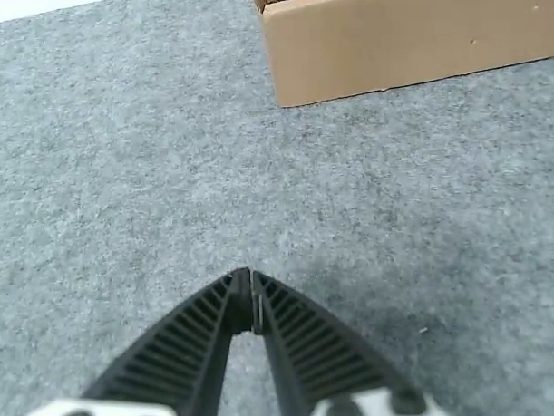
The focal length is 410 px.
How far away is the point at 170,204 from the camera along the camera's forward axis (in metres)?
0.236

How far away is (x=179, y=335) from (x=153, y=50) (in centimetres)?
28.8

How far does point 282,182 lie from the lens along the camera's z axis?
0.233 m

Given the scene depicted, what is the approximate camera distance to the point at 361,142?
241 mm

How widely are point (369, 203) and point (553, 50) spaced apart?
15.4cm

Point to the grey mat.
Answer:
[123, 173]

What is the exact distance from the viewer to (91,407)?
2.86 inches

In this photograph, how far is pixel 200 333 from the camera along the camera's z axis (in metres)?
0.100

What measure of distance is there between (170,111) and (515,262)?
226 mm

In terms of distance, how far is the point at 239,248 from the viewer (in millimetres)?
212

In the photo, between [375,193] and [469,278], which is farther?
[375,193]

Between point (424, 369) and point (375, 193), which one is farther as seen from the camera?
point (375, 193)

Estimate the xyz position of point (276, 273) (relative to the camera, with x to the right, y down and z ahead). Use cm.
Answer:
(0.0, 3.2, 20.1)

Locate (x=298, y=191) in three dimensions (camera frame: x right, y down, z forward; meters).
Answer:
(0.012, -0.009, 0.228)

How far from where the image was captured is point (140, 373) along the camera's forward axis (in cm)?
8.6

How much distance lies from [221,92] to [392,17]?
0.400 feet

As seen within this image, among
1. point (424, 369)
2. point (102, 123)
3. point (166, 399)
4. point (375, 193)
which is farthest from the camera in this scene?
point (102, 123)

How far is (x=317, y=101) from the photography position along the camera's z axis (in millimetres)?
263
